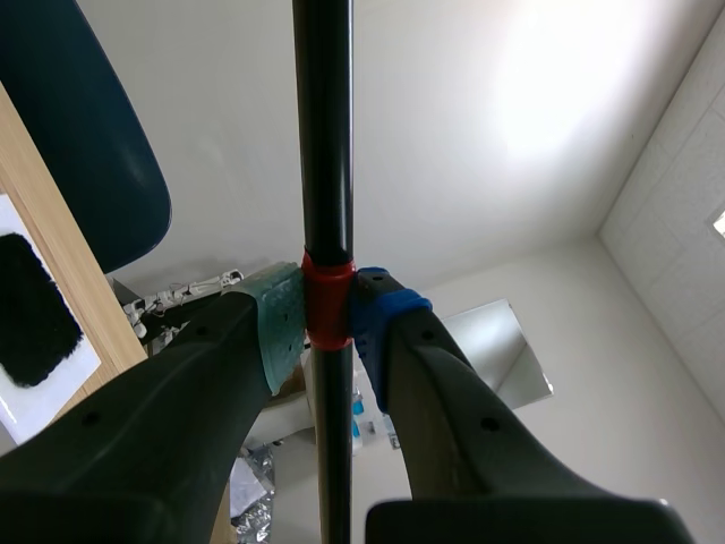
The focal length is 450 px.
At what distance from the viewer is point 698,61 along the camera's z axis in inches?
67.47

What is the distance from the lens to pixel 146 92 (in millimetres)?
1200

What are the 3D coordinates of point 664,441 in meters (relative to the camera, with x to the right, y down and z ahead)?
(1.496, 0.873, 2.217)

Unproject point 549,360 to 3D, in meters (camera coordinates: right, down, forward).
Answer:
(1.022, 0.518, 2.498)

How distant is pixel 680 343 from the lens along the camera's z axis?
2.327 metres

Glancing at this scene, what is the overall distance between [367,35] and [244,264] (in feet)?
3.572

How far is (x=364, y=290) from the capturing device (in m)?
0.112

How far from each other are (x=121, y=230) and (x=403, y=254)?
179.3 centimetres

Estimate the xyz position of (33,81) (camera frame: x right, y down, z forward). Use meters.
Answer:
(-0.419, -0.235, 0.546)

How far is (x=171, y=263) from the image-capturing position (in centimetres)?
180.9

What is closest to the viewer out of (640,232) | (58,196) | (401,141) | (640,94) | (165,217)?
(58,196)

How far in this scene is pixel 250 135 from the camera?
1414 millimetres

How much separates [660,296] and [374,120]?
74.11 inches

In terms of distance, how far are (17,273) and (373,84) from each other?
1.289 metres

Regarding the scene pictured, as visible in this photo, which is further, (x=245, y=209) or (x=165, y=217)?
(x=245, y=209)

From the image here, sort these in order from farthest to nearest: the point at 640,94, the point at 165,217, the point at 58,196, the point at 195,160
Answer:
1. the point at 640,94
2. the point at 195,160
3. the point at 165,217
4. the point at 58,196

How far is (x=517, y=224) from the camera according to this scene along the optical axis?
242.8 centimetres

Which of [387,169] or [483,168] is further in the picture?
[483,168]

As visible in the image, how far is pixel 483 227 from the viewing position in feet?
7.699

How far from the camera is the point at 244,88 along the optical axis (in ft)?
4.206

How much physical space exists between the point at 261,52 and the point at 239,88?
12.5 cm

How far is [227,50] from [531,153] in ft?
4.401

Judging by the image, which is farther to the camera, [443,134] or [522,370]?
[522,370]
